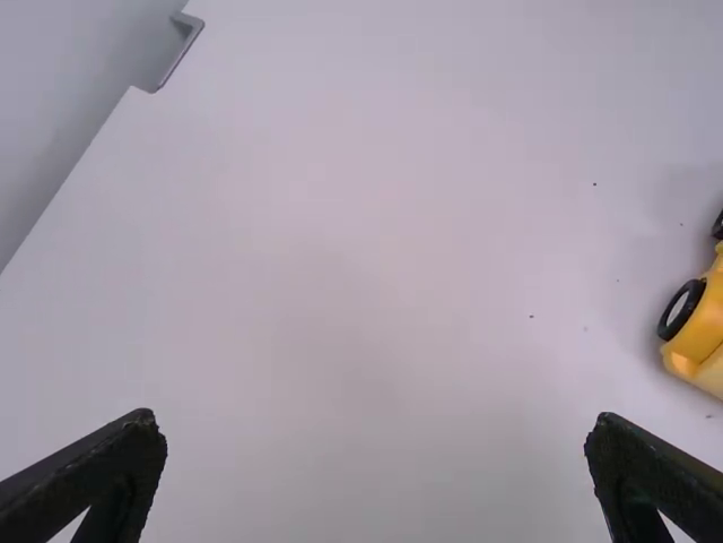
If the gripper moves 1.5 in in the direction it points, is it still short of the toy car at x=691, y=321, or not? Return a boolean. True
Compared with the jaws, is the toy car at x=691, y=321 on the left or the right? Right
